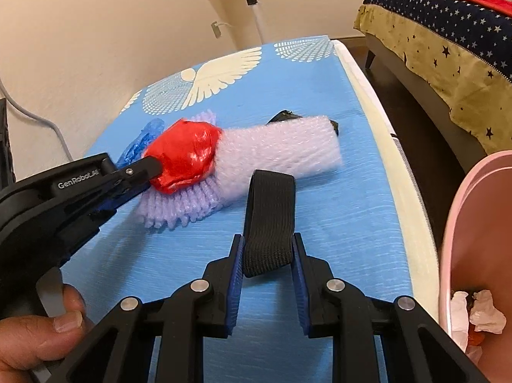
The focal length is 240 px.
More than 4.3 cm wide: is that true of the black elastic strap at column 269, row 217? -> no
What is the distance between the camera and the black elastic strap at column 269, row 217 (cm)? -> ~13.1 cm
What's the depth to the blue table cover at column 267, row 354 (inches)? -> ~3.8 in
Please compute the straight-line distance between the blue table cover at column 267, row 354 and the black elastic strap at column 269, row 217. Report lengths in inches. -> ~3.0 in
